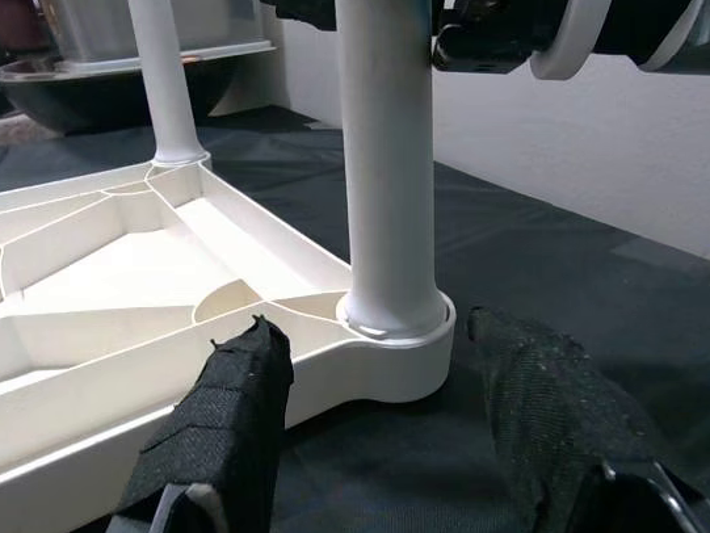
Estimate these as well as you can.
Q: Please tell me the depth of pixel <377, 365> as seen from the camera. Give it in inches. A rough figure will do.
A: 8 inches or so.
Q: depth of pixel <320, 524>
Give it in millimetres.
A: Around 164 millimetres.
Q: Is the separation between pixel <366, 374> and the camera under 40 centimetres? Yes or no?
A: Yes.
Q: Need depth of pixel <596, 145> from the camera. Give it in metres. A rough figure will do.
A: Close to 0.40 metres.
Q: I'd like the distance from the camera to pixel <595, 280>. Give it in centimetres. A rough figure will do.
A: Roughly 30 centimetres.
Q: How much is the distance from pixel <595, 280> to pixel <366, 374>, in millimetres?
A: It's about 162 millimetres.
